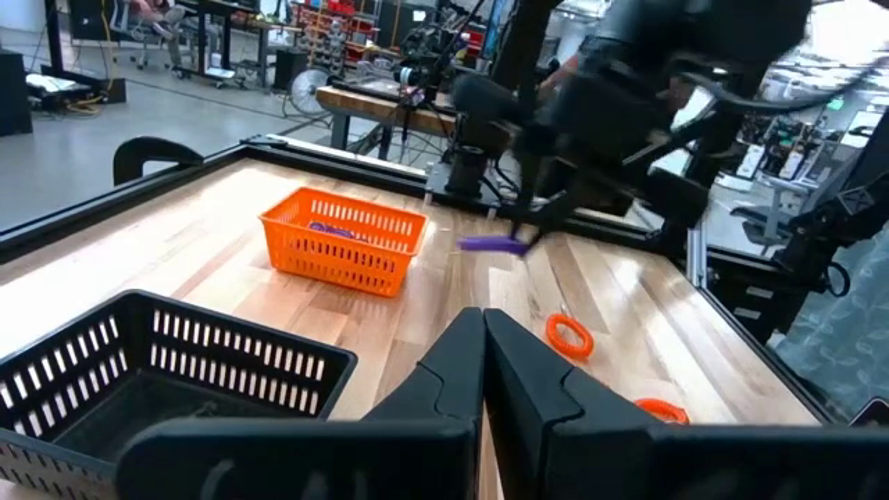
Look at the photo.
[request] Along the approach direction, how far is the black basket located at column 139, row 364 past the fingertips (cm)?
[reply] Looks like 15.2 centimeters.
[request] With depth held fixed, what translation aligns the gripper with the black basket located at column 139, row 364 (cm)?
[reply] 21.2 centimeters to the left and 11.1 centimeters down to line up with the black basket located at column 139, row 364.
